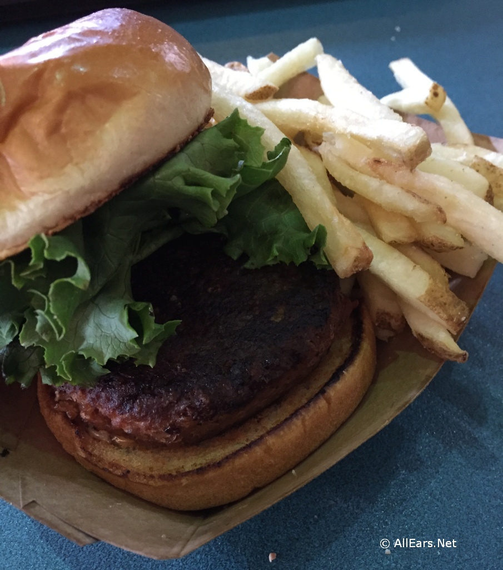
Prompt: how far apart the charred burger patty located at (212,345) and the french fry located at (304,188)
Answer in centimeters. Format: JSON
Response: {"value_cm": 6.1}

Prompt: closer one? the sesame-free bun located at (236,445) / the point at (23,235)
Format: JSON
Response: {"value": "point at (23,235)"}

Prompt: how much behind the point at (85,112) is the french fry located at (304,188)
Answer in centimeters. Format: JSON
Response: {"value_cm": 3.6}

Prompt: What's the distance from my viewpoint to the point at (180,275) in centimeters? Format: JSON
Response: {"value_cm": 25.3}

